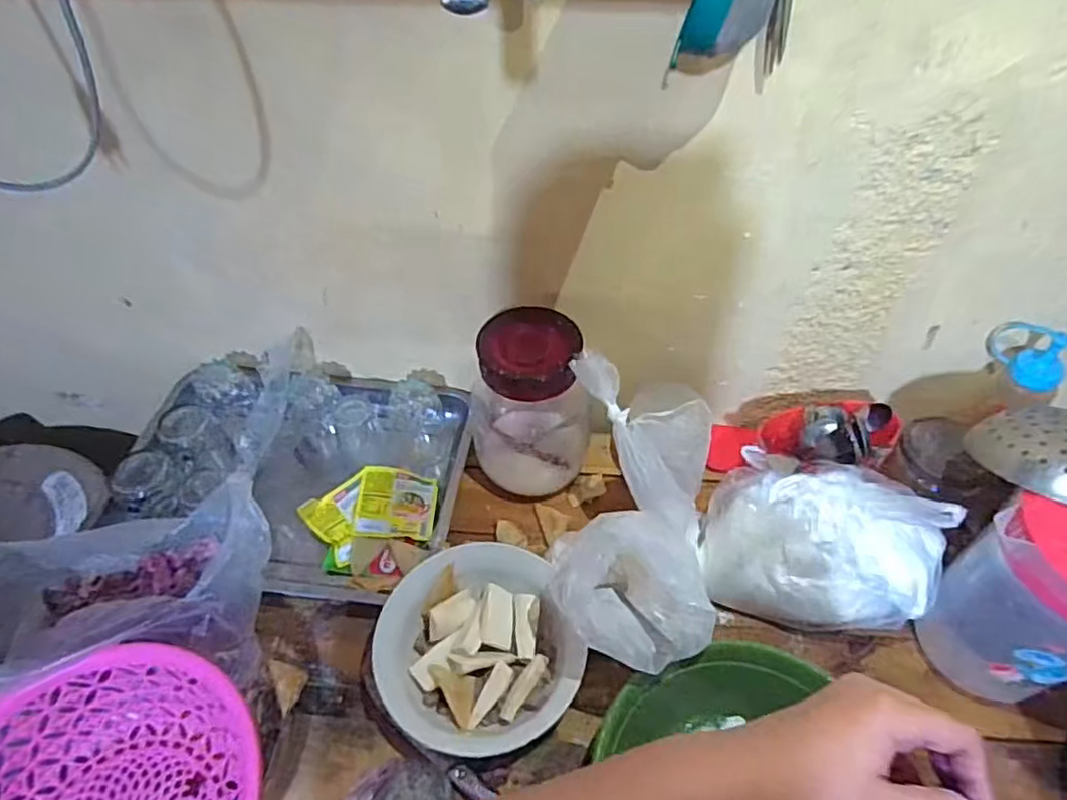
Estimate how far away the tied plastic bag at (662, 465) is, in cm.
57.5
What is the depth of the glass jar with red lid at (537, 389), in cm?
71.2
